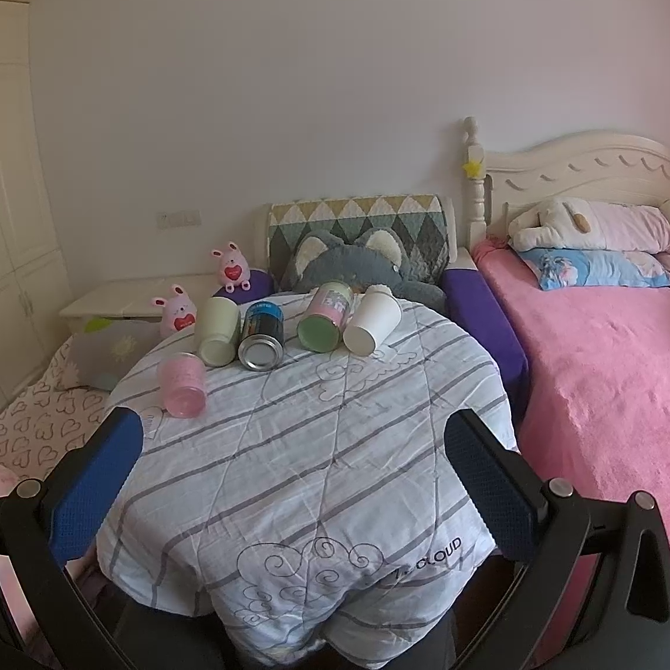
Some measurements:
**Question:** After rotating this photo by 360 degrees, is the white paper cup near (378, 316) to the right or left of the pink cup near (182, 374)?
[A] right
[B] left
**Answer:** [A] right

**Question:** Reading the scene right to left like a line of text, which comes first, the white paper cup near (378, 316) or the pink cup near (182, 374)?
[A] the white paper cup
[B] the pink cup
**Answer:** [A] the white paper cup

